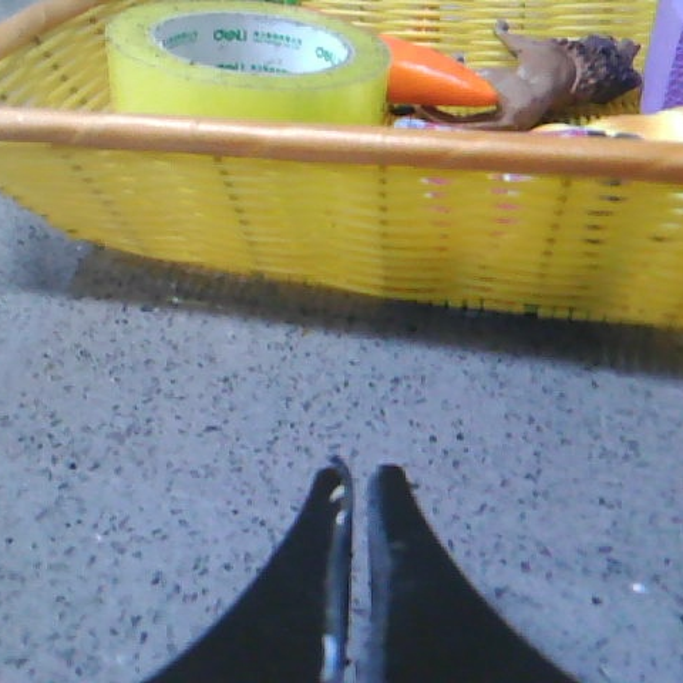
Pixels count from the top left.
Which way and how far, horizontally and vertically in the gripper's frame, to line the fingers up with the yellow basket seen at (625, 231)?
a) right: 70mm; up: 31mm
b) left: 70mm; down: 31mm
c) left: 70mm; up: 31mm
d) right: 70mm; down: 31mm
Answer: a)
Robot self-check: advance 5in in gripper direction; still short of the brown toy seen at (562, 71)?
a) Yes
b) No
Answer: a)
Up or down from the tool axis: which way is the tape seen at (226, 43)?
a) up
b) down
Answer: a)
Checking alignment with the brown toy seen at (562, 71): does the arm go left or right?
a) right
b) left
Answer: a)
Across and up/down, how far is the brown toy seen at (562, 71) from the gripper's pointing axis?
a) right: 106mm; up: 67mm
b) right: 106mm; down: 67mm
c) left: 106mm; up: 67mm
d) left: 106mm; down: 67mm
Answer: a)
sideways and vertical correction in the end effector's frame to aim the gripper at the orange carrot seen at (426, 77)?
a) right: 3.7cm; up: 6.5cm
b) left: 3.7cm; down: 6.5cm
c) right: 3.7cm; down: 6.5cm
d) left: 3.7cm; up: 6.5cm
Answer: a)
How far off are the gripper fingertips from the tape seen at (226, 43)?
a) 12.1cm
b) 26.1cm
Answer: b)
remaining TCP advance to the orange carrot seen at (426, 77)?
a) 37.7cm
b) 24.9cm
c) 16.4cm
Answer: b)
